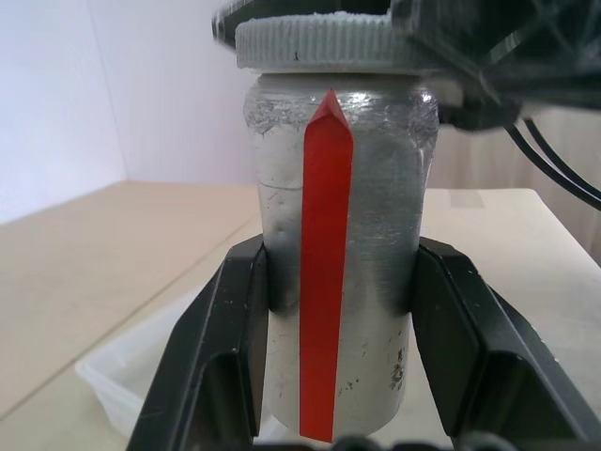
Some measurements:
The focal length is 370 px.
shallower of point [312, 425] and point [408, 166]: point [408, 166]
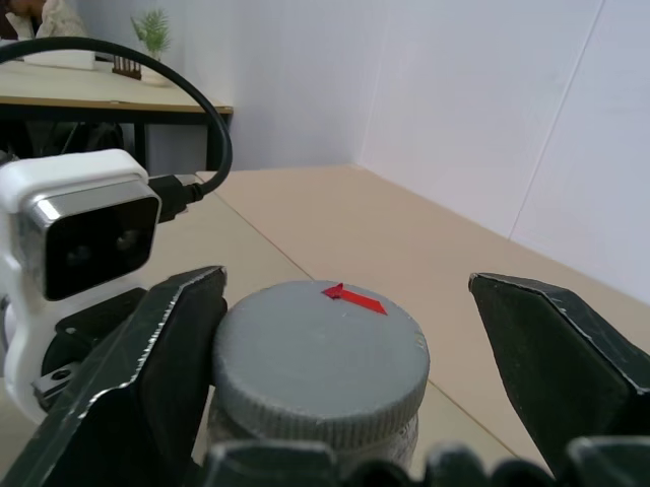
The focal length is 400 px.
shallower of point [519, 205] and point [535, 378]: point [535, 378]
